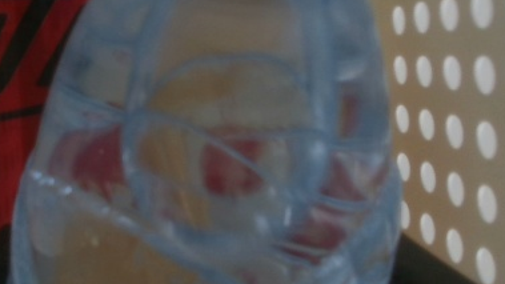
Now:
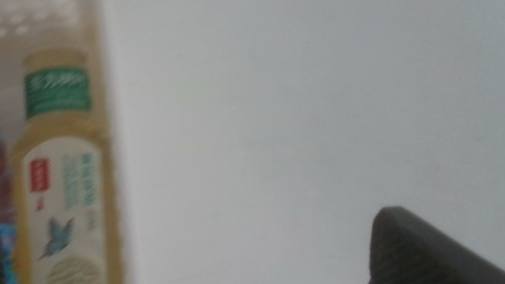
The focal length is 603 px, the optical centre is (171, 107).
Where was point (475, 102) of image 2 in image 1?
out of view
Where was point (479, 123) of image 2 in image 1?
out of view
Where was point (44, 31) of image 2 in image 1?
out of view
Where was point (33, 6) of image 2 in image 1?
out of view
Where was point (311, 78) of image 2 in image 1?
out of view
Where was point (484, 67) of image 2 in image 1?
out of view
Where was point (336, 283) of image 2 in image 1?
out of view
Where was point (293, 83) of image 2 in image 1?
out of view
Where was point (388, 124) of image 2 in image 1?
out of view
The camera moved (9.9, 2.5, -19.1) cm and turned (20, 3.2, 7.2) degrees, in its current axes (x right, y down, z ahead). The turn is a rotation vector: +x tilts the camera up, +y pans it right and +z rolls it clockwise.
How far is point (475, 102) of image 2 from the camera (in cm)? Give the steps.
In image 1: out of view, so can't triangulate
Estimated depth ≈ 43.1 cm
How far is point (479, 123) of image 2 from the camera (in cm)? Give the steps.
In image 1: out of view, so can't triangulate
Estimated depth ≈ 42.6 cm
